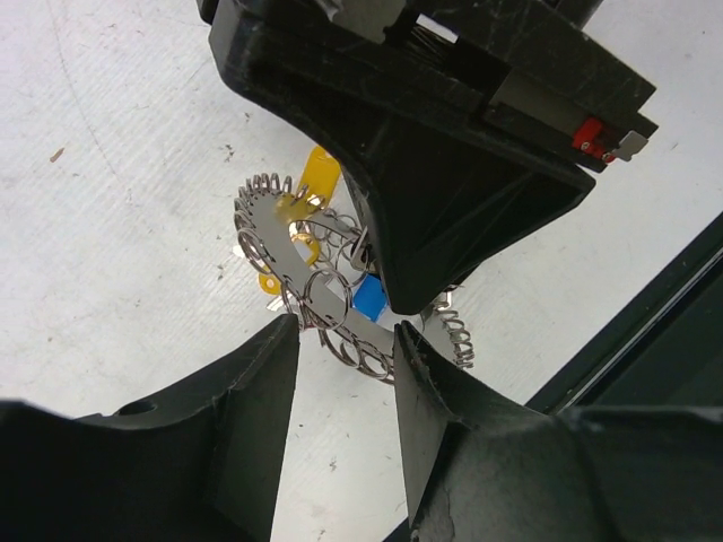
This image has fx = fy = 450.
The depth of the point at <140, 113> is 11.3 inches.
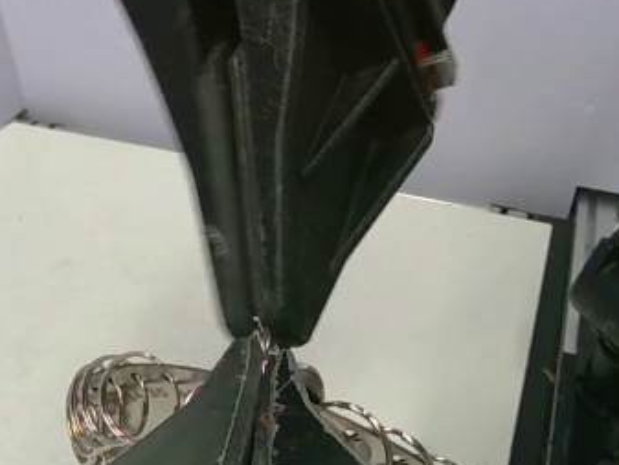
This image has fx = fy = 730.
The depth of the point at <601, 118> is 30.2 inches.
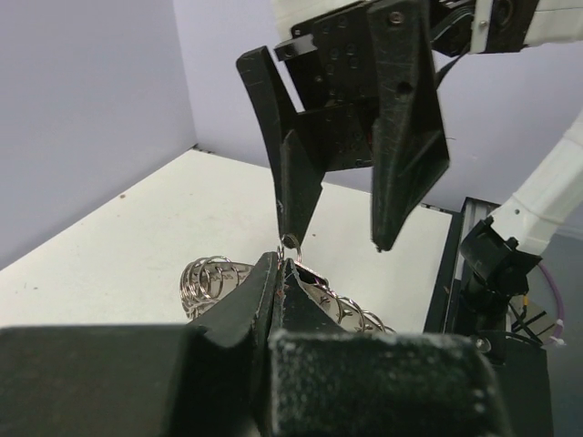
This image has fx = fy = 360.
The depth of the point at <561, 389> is 18.1 inches.
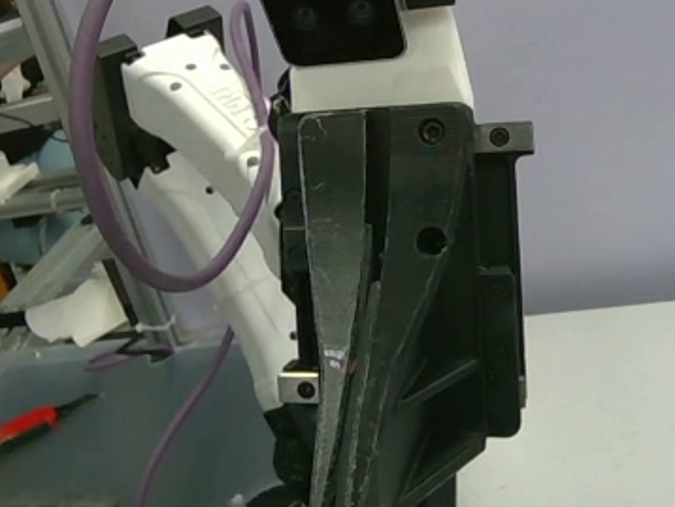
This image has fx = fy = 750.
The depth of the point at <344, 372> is 7.1 inches.
